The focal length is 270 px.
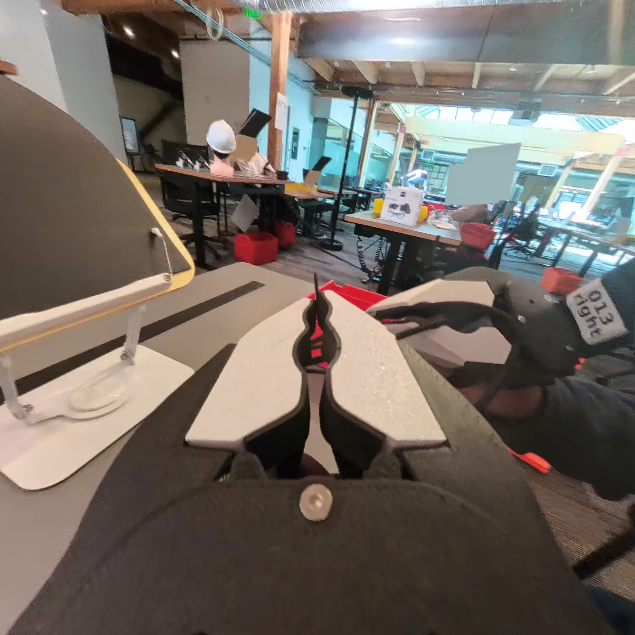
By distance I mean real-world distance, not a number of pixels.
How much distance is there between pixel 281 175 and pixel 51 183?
9.705 feet

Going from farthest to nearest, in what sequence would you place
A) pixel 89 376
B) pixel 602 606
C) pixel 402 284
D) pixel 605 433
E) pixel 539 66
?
pixel 539 66 → pixel 402 284 → pixel 89 376 → pixel 602 606 → pixel 605 433

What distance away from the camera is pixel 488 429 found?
0.07 m

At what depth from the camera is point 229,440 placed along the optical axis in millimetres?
63

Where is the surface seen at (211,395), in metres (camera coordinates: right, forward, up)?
(-0.030, 0.074, -0.022)

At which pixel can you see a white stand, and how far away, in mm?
(86, 395), 382 mm

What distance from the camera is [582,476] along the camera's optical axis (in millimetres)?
270

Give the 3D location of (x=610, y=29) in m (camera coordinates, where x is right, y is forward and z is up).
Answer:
(2.872, 2.609, 2.823)

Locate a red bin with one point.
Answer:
(347, 292)

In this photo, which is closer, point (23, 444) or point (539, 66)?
point (23, 444)

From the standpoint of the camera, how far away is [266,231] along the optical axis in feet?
11.80

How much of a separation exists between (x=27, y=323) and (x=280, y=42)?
200.79 inches

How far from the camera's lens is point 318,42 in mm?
3734

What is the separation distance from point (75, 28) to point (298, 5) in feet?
15.77

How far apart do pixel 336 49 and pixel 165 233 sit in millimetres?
4818

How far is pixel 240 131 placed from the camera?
236.8cm

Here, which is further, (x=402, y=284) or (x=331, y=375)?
(x=402, y=284)

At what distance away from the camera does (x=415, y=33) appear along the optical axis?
3.23 m

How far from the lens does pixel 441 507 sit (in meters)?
0.05
